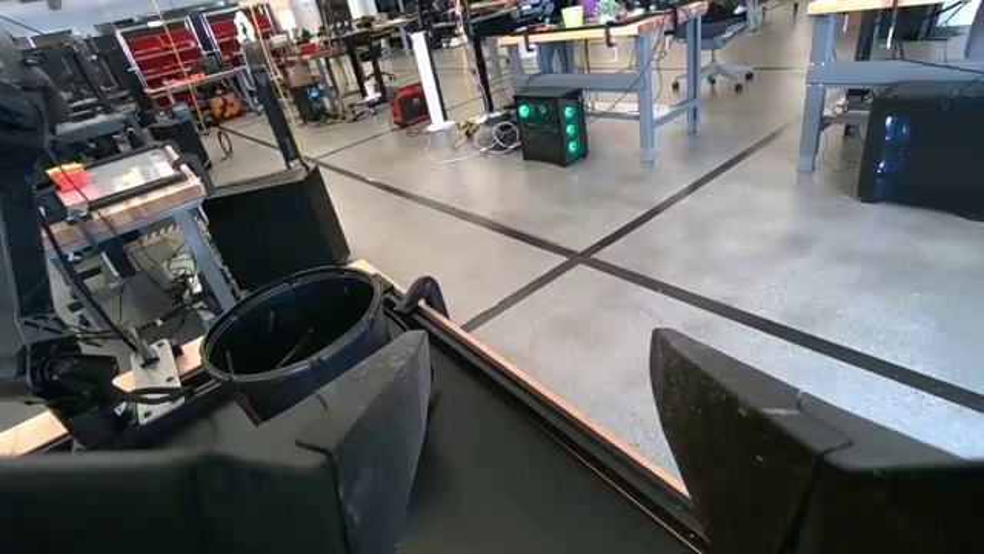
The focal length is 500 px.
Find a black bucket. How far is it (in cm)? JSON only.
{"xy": [292, 339], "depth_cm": 57.2}
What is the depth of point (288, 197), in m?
2.466
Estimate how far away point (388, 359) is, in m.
0.089
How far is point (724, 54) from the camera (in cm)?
513.5
